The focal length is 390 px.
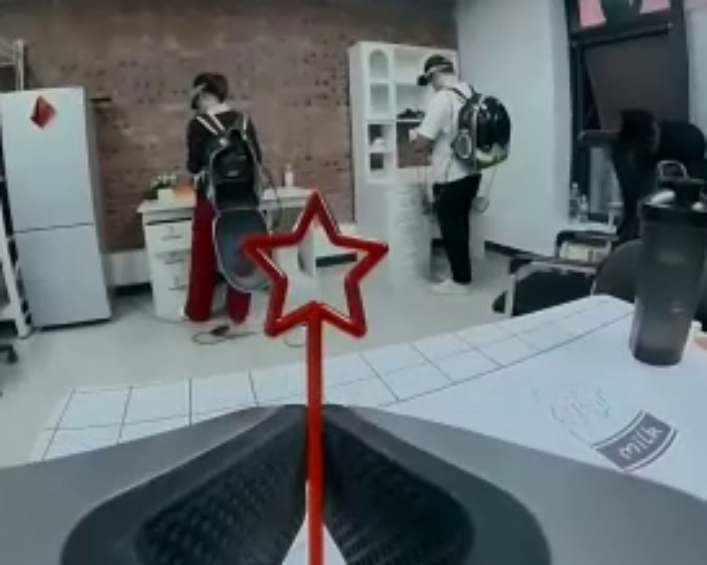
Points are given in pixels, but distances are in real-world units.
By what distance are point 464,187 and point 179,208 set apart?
188.7cm

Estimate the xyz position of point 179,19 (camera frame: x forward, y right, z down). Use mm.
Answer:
(2460, -1367, -2053)

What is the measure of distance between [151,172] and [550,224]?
3.34 m

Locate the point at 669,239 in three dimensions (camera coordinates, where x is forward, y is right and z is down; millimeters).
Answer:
(379, 354, -34)

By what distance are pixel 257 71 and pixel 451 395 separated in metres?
3.20

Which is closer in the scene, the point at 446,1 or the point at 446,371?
the point at 446,371

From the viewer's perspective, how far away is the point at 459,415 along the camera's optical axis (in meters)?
0.38

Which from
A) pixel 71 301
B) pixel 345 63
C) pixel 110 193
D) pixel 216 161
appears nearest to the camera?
pixel 216 161

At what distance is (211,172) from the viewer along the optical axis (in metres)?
1.87

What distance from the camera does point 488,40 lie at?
125.04 inches

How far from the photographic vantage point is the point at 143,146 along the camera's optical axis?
8.705 ft

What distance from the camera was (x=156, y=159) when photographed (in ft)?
8.95

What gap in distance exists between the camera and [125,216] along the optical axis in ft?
9.01

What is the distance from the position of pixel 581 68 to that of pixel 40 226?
424.2 centimetres

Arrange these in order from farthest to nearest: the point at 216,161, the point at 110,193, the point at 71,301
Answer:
the point at 110,193
the point at 71,301
the point at 216,161

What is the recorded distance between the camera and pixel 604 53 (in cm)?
257.5

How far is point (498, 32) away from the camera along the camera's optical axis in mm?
3051

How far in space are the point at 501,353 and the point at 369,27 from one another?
3.60 m

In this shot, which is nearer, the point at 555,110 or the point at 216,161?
the point at 216,161

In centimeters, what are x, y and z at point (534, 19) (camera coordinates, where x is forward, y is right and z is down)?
(269.8, 159.1, -214.0)

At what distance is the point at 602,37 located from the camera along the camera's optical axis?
2513 mm

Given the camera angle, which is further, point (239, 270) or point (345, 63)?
point (345, 63)

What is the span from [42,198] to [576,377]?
2.66 metres
